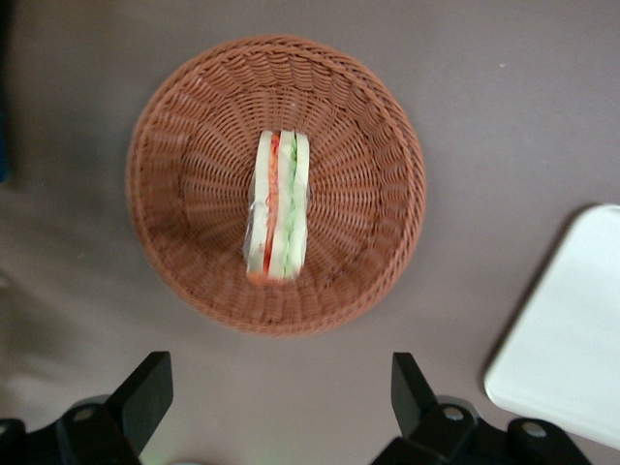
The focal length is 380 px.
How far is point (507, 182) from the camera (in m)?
0.395
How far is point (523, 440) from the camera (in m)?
0.092
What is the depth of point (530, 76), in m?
0.367
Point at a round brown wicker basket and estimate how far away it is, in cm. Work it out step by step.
Pixel: (248, 86)
Opposite edges: (276, 36), (276, 334)
Span in pixels = 334 - 36 = 298 px
Physical span ≈ 28.8 cm
Depth = focal length · physical span / span in pixels = 380 · 28.8 / 298 = 36.7 cm
